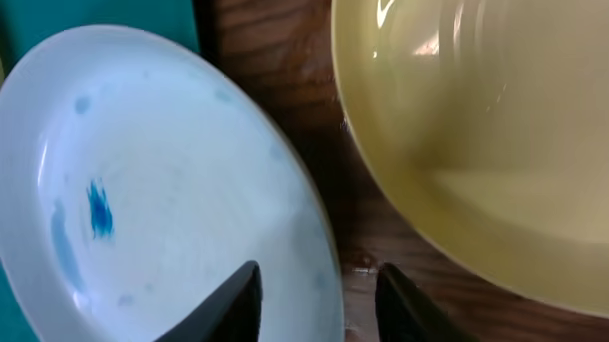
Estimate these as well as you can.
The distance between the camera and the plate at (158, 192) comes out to 14.9 cm.
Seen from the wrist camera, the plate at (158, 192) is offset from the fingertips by 7.3 cm to the left.
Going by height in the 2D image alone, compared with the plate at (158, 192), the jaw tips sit lower.
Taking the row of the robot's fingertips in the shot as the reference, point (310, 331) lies below it.
